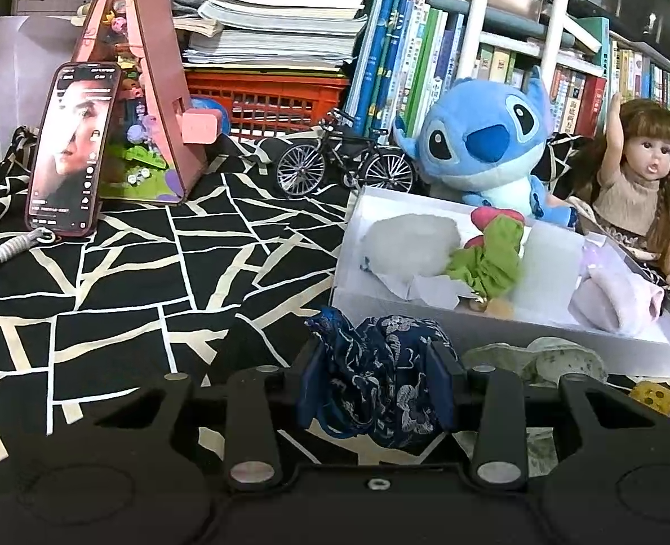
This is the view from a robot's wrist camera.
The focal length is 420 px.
Question: depth of the pink toy house at (150, 89)
a) 0.18 m
b) 0.36 m
Answer: b) 0.36 m

Question: The point at (205, 222) nearer to the lens than the model bicycle at (342, 163)?
a) Yes
b) No
Answer: a) Yes

Question: Identify whichever of the phone at (71, 146) and the blue plush at (483, 146) lies farther from the camera.
a) the blue plush
b) the phone
Answer: a) the blue plush

Question: how far is it the phone at (71, 146) to the blue plush at (483, 146)
a) 0.41 m
b) 0.22 m
Answer: a) 0.41 m

Question: Measure how far the model bicycle at (342, 163) and the pink toy house at (150, 89) are from each other.
a) 0.13 m
b) 0.79 m
c) 0.43 m
d) 0.24 m
Answer: d) 0.24 m

Question: Does the gap between the lens and the doll at (646, 185) exceed 0.7 m?
a) Yes
b) No
Answer: b) No

